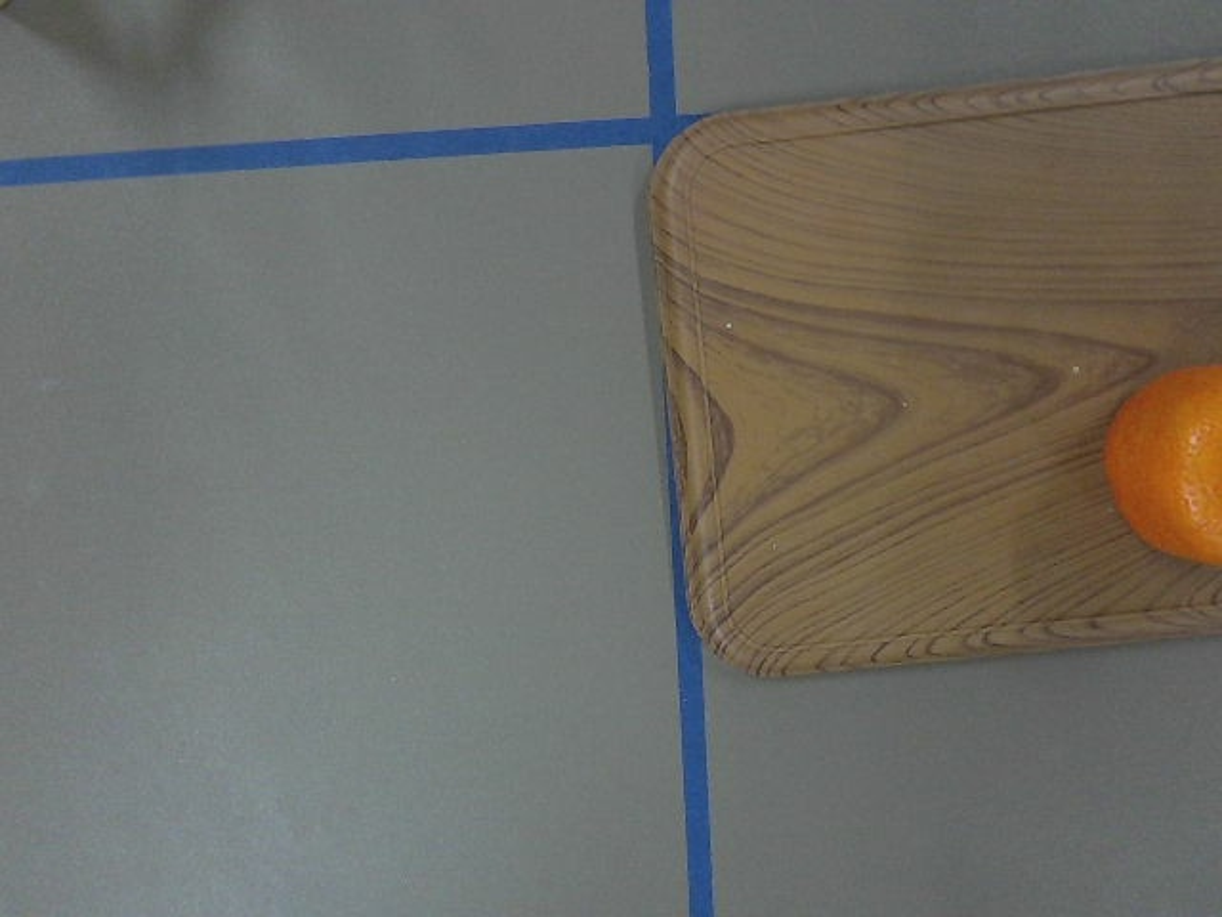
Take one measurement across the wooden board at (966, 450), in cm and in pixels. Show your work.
True size ~ 21.0 cm
Edges: (931, 93), (986, 652)
Size in pixels = sqrt((986 - 931)**2 + (652 - 93)**2) = 562 px
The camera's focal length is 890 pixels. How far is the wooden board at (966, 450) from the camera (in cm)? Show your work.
Distance = focal length * true size / size in pixels = 890 * 21.0 / 562 = 33.3 cm
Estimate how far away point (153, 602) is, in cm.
36.0
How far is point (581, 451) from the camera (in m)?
0.350
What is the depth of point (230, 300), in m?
0.347
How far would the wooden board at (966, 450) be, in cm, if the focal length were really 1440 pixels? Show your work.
Distance = focal length * true size / size in pixels = 1440 * 21.0 / 562 = 53.8 cm
